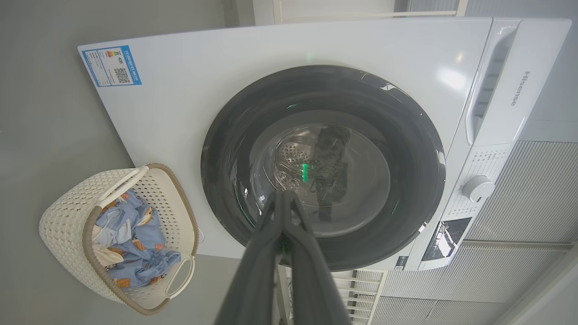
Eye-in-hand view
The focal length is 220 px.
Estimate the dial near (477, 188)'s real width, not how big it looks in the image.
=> approximately 5.2 centimeters
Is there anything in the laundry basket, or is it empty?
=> It has some clothes in it, mostly blue.
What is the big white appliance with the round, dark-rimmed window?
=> It is a front-loading washing machine.
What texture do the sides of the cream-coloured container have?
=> Lots of small holes
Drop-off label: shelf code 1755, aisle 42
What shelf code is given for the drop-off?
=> Shelf code 1755
